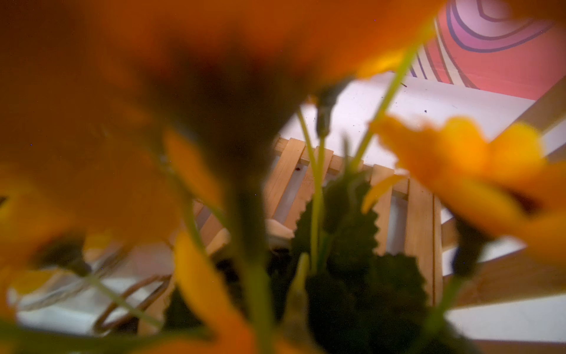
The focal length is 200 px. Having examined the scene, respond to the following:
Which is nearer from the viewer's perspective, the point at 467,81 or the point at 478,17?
the point at 478,17

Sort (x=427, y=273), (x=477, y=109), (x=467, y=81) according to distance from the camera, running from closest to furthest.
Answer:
(x=427, y=273) → (x=477, y=109) → (x=467, y=81)

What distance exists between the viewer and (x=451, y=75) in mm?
347

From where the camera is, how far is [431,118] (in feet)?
0.910

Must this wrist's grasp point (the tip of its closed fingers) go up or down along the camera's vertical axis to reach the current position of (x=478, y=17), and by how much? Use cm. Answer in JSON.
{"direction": "up", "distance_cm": 26.9}

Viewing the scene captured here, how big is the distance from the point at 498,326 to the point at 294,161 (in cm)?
19.7

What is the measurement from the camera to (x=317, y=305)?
7.5 cm

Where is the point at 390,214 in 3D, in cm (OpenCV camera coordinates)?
(11.1, 3.4, 18.7)

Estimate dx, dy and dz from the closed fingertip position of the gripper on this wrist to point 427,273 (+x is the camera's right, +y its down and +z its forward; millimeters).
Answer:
(120, 20, 59)

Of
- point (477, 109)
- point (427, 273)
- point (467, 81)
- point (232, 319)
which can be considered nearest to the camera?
point (232, 319)

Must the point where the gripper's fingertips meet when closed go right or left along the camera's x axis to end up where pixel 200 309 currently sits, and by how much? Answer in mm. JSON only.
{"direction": "left", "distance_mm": 21}

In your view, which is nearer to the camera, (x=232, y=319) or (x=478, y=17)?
(x=232, y=319)

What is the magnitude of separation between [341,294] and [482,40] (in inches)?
17.47

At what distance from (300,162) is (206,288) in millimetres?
175

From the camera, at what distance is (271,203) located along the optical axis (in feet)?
0.625

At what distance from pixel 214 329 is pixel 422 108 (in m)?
0.360

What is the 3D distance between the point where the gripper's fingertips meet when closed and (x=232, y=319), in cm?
4.5

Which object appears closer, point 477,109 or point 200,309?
point 200,309

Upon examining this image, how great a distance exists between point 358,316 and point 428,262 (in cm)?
13.5

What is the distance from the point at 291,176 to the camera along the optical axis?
209mm

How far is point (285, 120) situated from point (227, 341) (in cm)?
5.8

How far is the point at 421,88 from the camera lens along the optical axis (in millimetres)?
317

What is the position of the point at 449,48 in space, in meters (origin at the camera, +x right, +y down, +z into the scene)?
(0.291, -0.197, 0.326)

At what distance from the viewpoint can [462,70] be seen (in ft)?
1.106

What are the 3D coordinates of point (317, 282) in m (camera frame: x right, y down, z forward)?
(0.019, 0.042, 0.083)

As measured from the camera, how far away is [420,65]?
354mm

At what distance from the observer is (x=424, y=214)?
181mm
